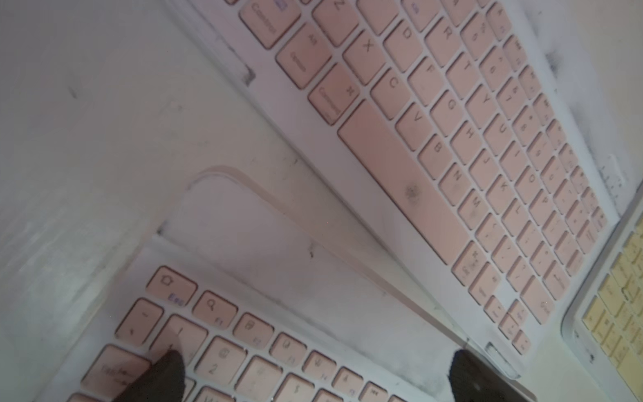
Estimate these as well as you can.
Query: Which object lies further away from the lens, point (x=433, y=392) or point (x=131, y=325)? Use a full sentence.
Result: Of point (x=433, y=392) and point (x=131, y=325), the camera is farther from point (x=433, y=392).
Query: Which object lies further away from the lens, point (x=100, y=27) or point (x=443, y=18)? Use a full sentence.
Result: Of point (x=100, y=27) and point (x=443, y=18), the camera is farther from point (x=443, y=18).
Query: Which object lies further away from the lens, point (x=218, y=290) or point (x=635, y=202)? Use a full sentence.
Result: Of point (x=218, y=290) and point (x=635, y=202), the camera is farther from point (x=635, y=202).
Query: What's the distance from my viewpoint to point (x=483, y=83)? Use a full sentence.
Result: The image puts point (x=483, y=83) at a depth of 13.2 cm.
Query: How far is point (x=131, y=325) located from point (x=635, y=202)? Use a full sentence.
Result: The distance from point (x=131, y=325) to point (x=635, y=202) is 29.6 cm.
